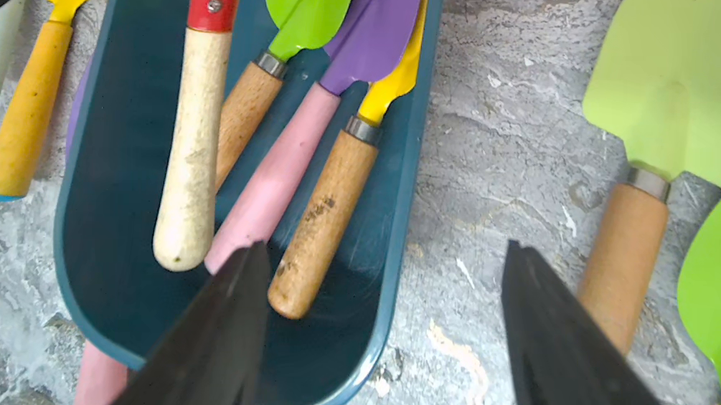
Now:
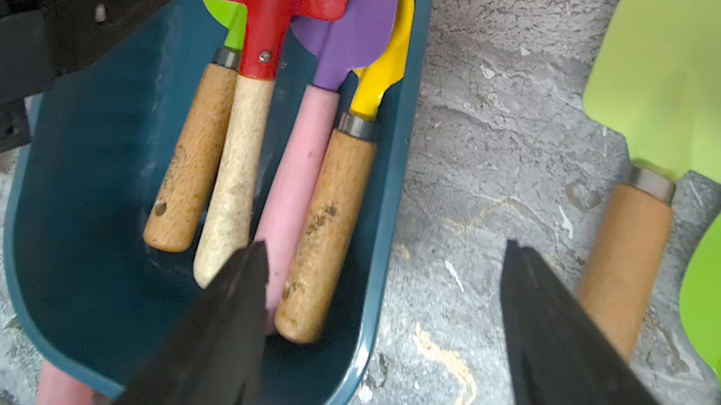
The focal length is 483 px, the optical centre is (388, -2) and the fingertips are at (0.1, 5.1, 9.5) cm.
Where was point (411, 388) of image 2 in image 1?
[425, 381]
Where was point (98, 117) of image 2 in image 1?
[133, 123]
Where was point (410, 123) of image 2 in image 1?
[421, 129]
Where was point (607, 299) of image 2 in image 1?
[607, 289]
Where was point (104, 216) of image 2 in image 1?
[140, 218]
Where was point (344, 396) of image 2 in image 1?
[355, 385]
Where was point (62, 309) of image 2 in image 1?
[108, 297]
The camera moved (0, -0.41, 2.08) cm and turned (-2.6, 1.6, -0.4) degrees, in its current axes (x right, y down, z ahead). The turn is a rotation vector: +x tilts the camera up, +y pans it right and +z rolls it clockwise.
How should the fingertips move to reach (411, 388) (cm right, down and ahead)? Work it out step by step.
Same point in image 1: (425, 381)
Lens distortion: small
Without the rotation = (425, 381) rotated by (2.6, -1.6, 0.4) degrees = (408, 346)
Shift in y = 346 - 388 = -42 px
Pixels from centre = 346 - (-2) = 348 px
Depth = (focal length * move down - pixels from centre * move ahead) / shift = (483 * (-0.41) - 348 * 2.08) / (-42) = (-198.03 - 723.84) / (-42) = -921.87 / (-42) = 21.9 cm
Right of the camera: about 1.1 cm
Down from the camera: about 16.6 cm
Offset = (right, down, depth) - fingertips = (1.1, 16.6, 21.9) - (0.1, 5.1, 9.5) = (1.0, 11.5, 12.4) cm
Is that point where the fingertips would close? no
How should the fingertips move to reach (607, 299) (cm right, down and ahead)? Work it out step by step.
Same point in image 1: (607, 289)
Lens distortion: small
Without the rotation = (607, 289) rotated by (2.6, -1.6, 0.4) degrees = (584, 258)
Shift in y = 258 - 299 = -41 px
Pixels from centre = 258 - (-2) = 260 px
Depth = (focal length * move down - pixels from centre * move ahead) / shift = (483 * (-0.41) - 260 * 2.08) / (-41) = (-198.03 - 540.8) / (-41) = -738.83 / (-41) = 18.0 cm
Right of the camera: about 8.2 cm
Down from the camera: about 10.5 cm
Offset = (right, down, depth) - fingertips = (8.2, 10.5, 18.0) - (0.1, 5.1, 9.5) = (8.1, 5.4, 8.5) cm
Is that point where the fingertips would close? no
